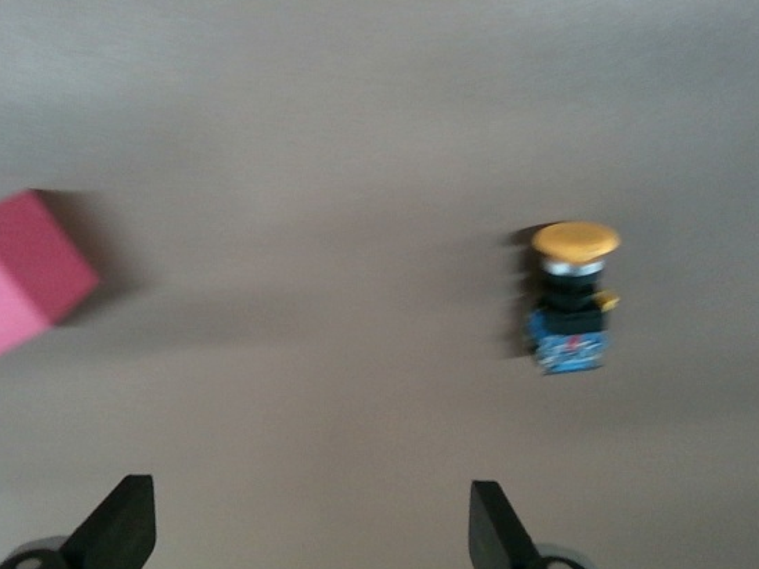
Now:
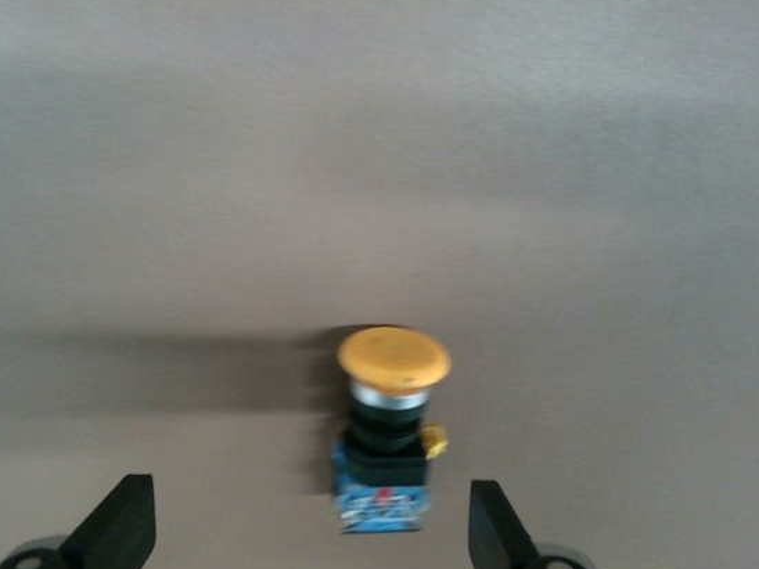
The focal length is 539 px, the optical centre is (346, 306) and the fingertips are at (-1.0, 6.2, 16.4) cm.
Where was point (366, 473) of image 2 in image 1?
[559, 326]
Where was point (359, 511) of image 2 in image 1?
[556, 356]
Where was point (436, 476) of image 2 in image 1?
[612, 324]
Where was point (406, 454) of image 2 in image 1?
[589, 309]
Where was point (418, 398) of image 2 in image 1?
[598, 265]
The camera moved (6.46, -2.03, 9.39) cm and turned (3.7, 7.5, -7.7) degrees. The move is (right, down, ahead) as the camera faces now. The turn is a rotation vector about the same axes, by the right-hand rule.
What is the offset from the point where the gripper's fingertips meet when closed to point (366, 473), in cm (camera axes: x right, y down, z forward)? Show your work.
Same point in image 1: (559, 326)
Lens distortion: small
Corrected for the turn = (559, 326) rotated by (-3.7, -7.5, 7.7) degrees = (476, 382)
Shift in x = 476 - 366 = 110 px
Pixels from centre = 476 - 346 = 130 px
Depth = (focal length * move right - pixels from centre * move ahead) / shift = (539 * 6.46 - 130 * 9.39) / 110 = (3481.94 - 1220.7) / 110 = 2261.24 / 110 = 20.6 cm
Right of the camera = (x - centre x) * depth / focal length = (366 - 346) * 20.6 / 539 = 0.8 cm
Down from the camera = (y - centre y) * depth / focal length = (473 - 306) * 20.6 / 539 = 6.4 cm
From the fingertips = (right, down, depth) - fingertips = (0.8, 6.4, 20.6) - (-1.0, 6.2, 16.4) = (1.8, 0.2, 4.2) cm
Between the fingers? no
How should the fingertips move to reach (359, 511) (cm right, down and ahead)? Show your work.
Same point in image 1: (556, 356)
Lens distortion: small
Corrected for the turn = (556, 356) rotated by (-3.7, -7.5, 7.7) degrees = (470, 411)
Shift in x = 470 - 359 = 111 px
Pixels from centre = 470 - 346 = 124 px
Depth = (focal length * move right - pixels from centre * move ahead) / shift = (539 * 6.46 - 124 * 9.39) / 111 = (3481.94 - 1164.36) / 111 = 2317.58 / 111 = 20.9 cm
Right of the camera = (x - centre x) * depth / focal length = (359 - 346) * 20.9 / 539 = 0.5 cm
Down from the camera = (y - centre y) * depth / focal length = (511 - 306) * 20.9 / 539 = 7.9 cm
From the fingertips = (right, down, depth) - fingertips = (0.5, 7.9, 20.9) - (-1.0, 6.2, 16.4) = (1.5, 1.7, 4.5) cm
Between the fingers? no
